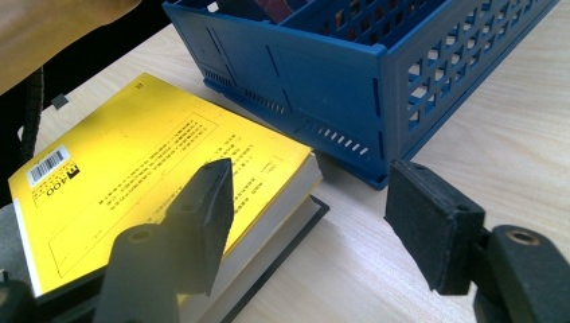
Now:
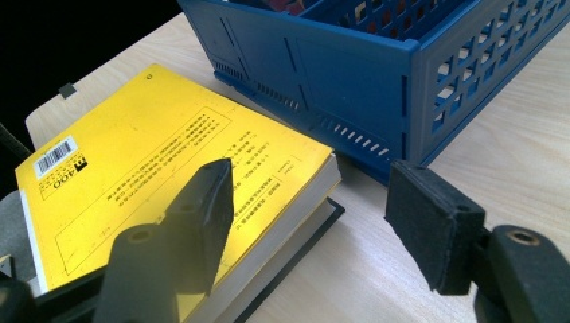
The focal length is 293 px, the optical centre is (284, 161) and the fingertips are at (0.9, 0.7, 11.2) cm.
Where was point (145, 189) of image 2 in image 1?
[136, 192]
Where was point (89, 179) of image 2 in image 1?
[81, 186]
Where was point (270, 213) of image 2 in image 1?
[253, 211]
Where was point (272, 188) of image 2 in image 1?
[255, 187]
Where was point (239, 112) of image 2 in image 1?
[226, 117]
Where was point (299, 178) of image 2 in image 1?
[280, 177]
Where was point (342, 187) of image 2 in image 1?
[326, 186]
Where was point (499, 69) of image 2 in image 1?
[471, 69]
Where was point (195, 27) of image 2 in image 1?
[184, 37]
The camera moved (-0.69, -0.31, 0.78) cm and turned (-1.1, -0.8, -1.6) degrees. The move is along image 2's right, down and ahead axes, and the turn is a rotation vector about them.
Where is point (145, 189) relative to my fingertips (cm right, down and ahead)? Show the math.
Same point in image 1: (136, 192)
Lens distortion: small
Without the rotation = (136, 192) rotated by (1.1, 0.8, 1.6) degrees = (141, 182)
Parallax in y = 182 - 189 = -7 px, too small to triangulate
Depth by eye ~ 17.1 cm
Right of the camera = (x - centre x) * depth / focal length = (145 - 284) * 17.1 / 293 = -8.1 cm
Down from the camera = (y - centre y) * depth / focal length = (189 - 161) * 17.1 / 293 = 1.6 cm
Offset = (right, down, depth) - fingertips = (-8.1, 1.6, 17.1) - (0.9, 0.7, 11.2) = (-9.0, 0.9, 5.9) cm
Between the fingers? no
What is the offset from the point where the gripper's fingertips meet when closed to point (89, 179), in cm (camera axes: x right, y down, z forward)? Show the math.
Same point in image 1: (81, 186)
Lens distortion: small
Without the rotation = (81, 186) rotated by (1.1, 0.8, 1.6) degrees = (87, 175)
Parallax in y = 175 - 179 = -4 px, too small to triangulate
Depth by eye ~ 19.4 cm
Right of the camera = (x - centre x) * depth / focal length = (89 - 284) * 19.4 / 293 = -12.9 cm
Down from the camera = (y - centre y) * depth / focal length = (179 - 161) * 19.4 / 293 = 1.2 cm
Offset = (right, down, depth) - fingertips = (-12.9, 1.2, 19.4) - (0.9, 0.7, 11.2) = (-13.8, 0.5, 8.2) cm
Between the fingers? no
